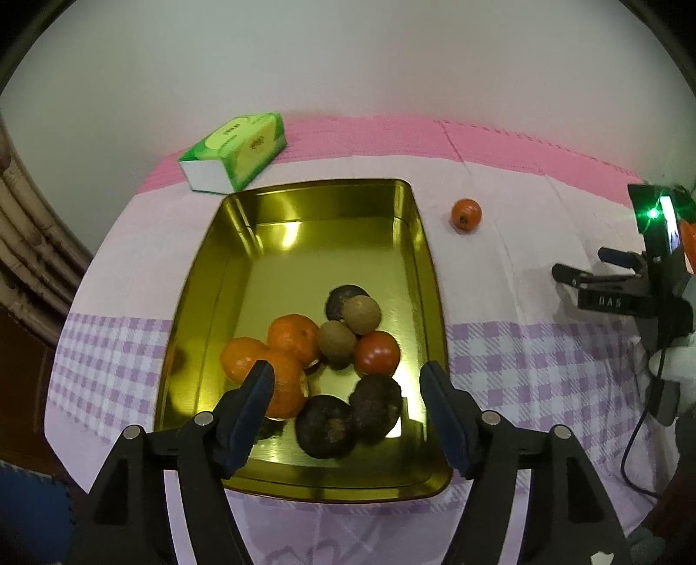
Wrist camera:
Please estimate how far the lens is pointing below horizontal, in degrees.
56°
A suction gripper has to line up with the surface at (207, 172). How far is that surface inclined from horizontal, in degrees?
88°
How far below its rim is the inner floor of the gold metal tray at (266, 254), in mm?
43 mm
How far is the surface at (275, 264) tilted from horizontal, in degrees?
1°
